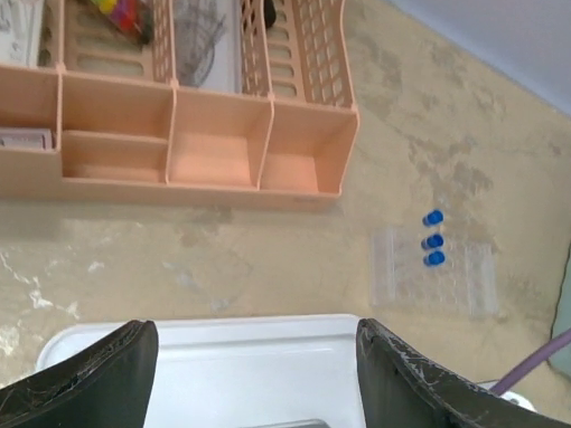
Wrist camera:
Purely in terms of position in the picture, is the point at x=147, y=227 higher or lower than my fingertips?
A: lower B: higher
B: higher
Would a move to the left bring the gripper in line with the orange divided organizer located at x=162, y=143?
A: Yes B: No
A: Yes
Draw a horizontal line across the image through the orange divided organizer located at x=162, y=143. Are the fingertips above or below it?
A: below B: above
A: below
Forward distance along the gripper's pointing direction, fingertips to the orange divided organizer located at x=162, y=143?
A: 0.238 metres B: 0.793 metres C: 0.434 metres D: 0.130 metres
A: 0.238 metres
